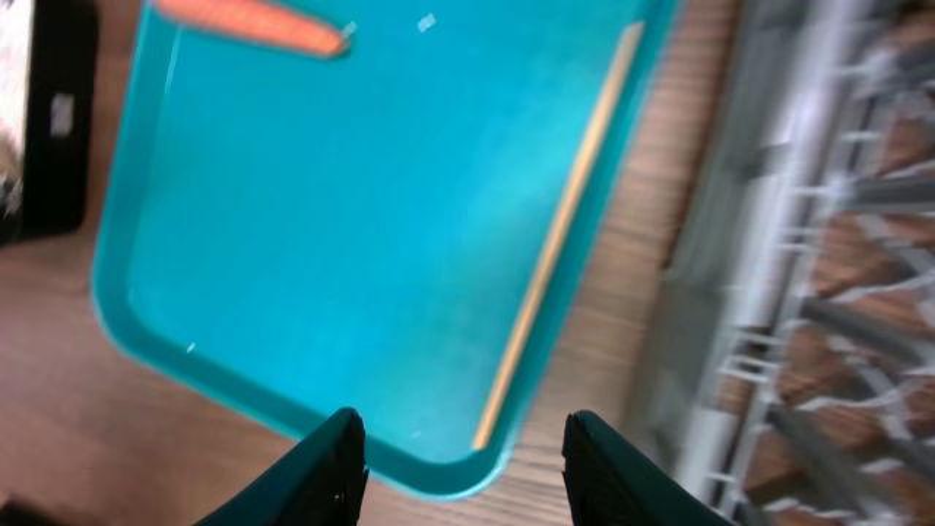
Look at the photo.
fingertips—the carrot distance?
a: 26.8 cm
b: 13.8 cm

a

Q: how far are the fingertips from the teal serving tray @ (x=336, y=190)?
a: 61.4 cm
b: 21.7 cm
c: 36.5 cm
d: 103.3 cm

b

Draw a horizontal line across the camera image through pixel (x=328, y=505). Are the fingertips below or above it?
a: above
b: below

a

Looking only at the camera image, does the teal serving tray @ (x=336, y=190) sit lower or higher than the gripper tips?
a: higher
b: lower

a

